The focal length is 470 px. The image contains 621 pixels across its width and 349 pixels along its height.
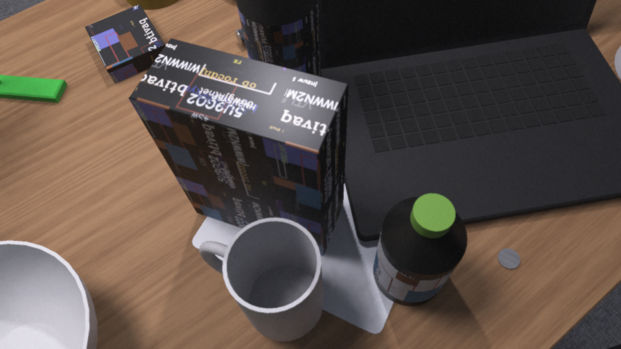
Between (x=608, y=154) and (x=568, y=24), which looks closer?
(x=608, y=154)

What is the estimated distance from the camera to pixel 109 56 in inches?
22.83

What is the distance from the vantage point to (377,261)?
41.7 cm

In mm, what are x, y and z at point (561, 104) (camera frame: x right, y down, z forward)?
(283, -79, 530)

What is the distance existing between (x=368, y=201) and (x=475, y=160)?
125 mm

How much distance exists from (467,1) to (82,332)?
53.0 cm

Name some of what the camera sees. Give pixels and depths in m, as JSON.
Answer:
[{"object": "laptop", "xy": [472, 105], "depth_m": 0.535}, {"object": "box", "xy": [126, 43], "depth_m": 0.590}, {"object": "mug", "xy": [272, 276], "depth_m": 0.454}, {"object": "bottle", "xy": [418, 248], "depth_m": 0.349}]

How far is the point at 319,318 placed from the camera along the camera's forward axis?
43.4 cm

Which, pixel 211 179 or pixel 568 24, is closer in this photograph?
pixel 211 179

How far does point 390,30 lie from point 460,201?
218mm

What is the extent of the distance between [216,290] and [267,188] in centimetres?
14.3

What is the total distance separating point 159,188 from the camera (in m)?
0.515

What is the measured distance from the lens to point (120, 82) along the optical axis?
1.949 feet

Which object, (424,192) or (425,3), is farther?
(425,3)

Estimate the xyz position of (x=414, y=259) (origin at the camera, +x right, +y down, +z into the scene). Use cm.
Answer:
(7.9, 6.4, 35.3)

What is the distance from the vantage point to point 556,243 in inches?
18.31

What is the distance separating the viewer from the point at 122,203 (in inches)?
20.00

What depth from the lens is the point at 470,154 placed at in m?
0.504
